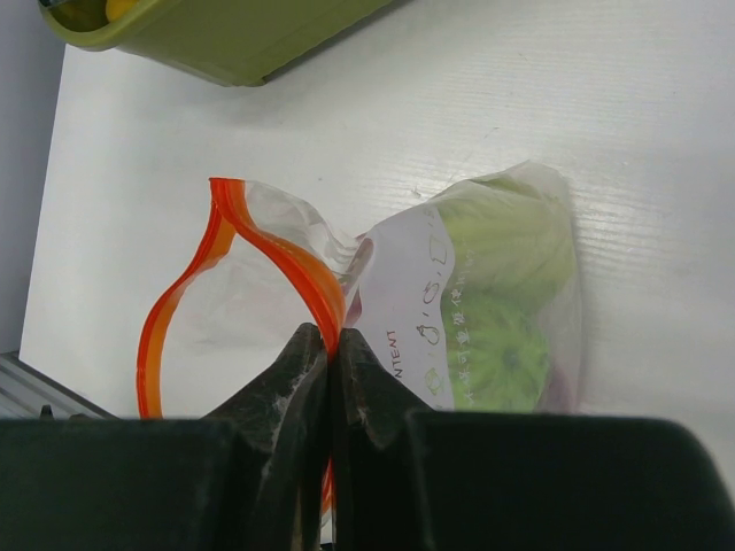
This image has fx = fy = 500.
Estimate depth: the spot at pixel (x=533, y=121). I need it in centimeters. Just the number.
35.4
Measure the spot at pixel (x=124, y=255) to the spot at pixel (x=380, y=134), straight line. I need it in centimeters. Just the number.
32.9
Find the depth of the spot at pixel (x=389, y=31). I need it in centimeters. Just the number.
40.1
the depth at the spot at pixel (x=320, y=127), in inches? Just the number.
16.9
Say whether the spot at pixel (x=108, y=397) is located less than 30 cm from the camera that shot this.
Nope
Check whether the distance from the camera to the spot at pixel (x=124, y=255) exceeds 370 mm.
Yep
